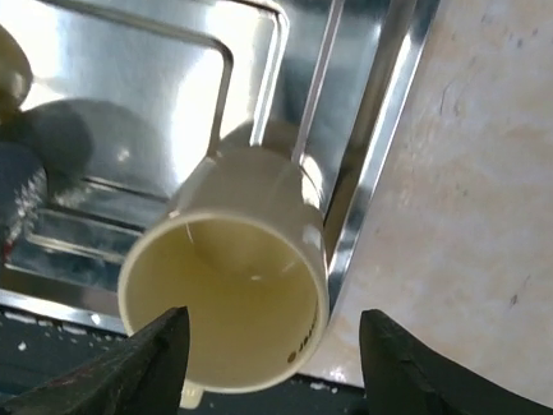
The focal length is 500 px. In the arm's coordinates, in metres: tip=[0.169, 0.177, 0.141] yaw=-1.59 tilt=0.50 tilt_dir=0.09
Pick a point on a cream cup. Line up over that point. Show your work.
Cream cup: pixel (230, 303)
Going straight down, the gripper lands at: (292, 195)
Offset right in the picture ≈ -0.028 m
Offset up in the picture ≈ -0.045 m
Picture right, in the arm's axes = (cos(yaw), sin(yaw)) = (cos(-1.59), sin(-1.59)) = (-0.019, -1.000)
Picture up, in the arm's axes = (-sin(yaw), cos(yaw)) = (1.000, -0.019)
Move = offset right × picture right + offset up × picture up = -0.028 × (-0.019, -1.000) + (-0.045) × (1.000, -0.019) = (-0.044, 0.029) m
Target = tip + move = (0.169, 0.177) + (-0.044, 0.029) = (0.125, 0.206) m
Length of the move = √((-0.044)² + 0.029²) = 0.053 m
Lined up before the move (within 0.02 m)? 0.053 ≥ 0.02, so no
